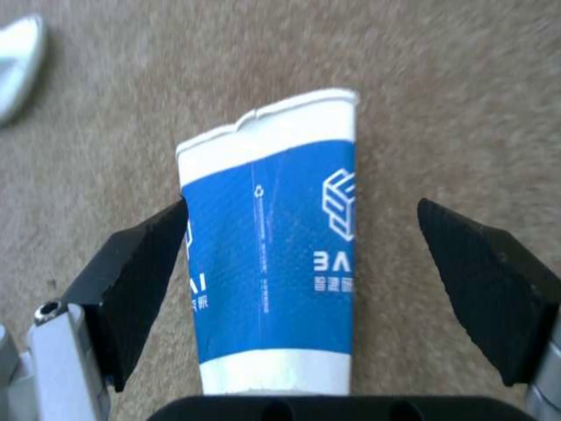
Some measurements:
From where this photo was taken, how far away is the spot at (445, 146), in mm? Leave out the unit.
151
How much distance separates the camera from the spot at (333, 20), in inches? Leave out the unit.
7.7
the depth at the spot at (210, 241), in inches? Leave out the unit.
6.4
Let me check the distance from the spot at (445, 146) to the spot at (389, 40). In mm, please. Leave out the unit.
64
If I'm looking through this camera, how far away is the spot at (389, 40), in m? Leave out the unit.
0.177
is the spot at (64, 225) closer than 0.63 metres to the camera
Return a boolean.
true
